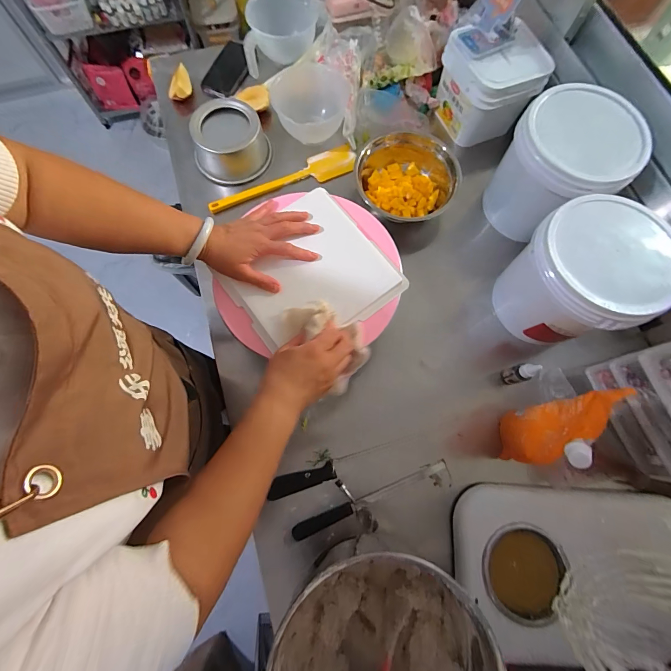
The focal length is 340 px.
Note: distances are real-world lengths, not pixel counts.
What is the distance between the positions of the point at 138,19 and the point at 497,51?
1.358m

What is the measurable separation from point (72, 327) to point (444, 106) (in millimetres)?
821

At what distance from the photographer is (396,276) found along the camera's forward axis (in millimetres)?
514

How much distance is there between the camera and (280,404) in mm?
389

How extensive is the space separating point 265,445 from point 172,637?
16.4 cm

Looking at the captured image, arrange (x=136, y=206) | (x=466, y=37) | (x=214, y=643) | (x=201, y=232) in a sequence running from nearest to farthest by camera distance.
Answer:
1. (x=136, y=206)
2. (x=201, y=232)
3. (x=466, y=37)
4. (x=214, y=643)

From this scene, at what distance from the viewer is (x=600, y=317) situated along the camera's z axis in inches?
18.73

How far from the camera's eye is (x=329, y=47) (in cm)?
74.6

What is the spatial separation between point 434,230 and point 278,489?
0.565 m

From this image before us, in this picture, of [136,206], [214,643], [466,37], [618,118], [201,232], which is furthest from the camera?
[214,643]

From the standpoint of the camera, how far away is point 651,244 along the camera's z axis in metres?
0.488

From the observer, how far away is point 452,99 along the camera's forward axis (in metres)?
0.711

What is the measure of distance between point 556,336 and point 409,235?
33.0cm

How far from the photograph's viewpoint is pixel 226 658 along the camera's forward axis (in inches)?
38.39

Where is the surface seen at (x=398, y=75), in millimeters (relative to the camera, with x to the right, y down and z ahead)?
(139, -577, 752)

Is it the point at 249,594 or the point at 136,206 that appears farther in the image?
the point at 249,594

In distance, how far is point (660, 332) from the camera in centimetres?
64.6

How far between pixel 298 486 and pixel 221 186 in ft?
1.996

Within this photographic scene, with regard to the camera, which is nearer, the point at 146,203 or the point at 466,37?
the point at 146,203

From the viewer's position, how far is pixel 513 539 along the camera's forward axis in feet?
1.785

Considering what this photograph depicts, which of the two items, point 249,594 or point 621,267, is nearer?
point 621,267

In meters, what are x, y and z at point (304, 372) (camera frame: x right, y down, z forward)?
(-0.037, 0.044, 0.402)

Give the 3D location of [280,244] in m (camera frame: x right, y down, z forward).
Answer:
(-0.082, -0.135, 0.502)
